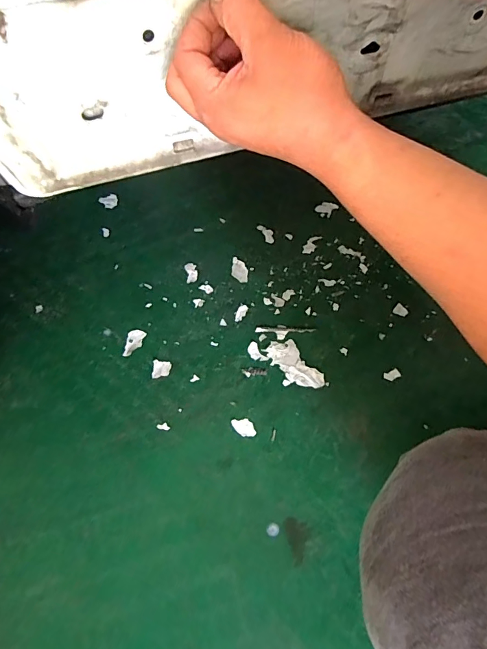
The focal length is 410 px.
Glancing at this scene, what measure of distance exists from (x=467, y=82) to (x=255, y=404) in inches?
19.00

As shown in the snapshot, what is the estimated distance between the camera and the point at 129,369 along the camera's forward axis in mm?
668

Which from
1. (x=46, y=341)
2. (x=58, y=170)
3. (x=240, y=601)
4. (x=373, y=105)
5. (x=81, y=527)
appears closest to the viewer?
(x=58, y=170)

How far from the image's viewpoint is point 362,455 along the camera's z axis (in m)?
0.583

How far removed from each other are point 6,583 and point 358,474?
18.76 inches

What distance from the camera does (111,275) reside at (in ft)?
2.516

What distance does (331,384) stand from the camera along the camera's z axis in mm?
638

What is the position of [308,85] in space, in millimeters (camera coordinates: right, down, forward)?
(40, -147, 253)

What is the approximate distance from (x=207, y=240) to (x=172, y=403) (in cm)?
33.2

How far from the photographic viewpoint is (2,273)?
0.767 m

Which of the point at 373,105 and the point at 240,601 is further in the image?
the point at 240,601

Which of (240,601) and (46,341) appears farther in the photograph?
(46,341)

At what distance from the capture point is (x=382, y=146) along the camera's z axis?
258 mm

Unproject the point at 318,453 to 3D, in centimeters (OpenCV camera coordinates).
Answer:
(10.8, 18.5, 59.1)

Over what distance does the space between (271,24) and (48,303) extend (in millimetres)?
626

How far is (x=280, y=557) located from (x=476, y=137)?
36.82 inches

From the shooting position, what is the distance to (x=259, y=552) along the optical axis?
1.752 ft

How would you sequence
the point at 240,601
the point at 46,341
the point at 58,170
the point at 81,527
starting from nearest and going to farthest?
the point at 58,170, the point at 240,601, the point at 81,527, the point at 46,341

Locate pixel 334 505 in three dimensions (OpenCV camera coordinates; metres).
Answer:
(0.124, 0.246, 0.561)

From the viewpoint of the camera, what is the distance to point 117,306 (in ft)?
2.408

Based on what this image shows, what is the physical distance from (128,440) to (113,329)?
0.650 ft

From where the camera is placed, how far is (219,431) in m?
0.611

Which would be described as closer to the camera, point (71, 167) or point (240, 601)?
point (71, 167)
